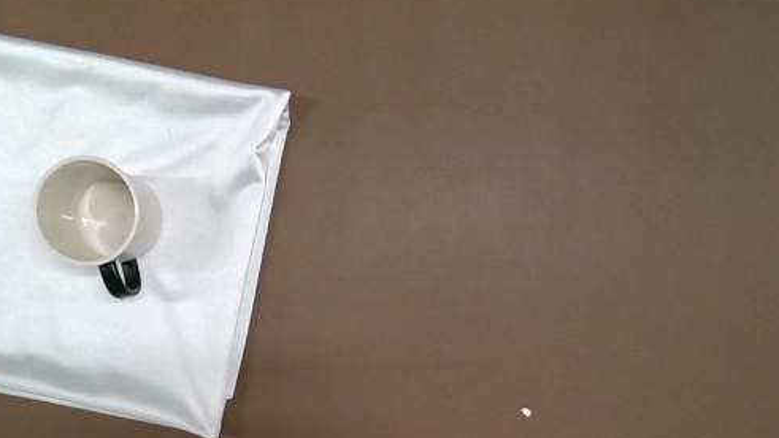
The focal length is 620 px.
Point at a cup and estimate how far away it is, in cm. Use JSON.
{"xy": [95, 213], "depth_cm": 61.3}
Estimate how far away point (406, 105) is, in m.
0.608
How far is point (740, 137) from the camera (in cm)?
60.3
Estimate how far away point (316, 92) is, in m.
0.609
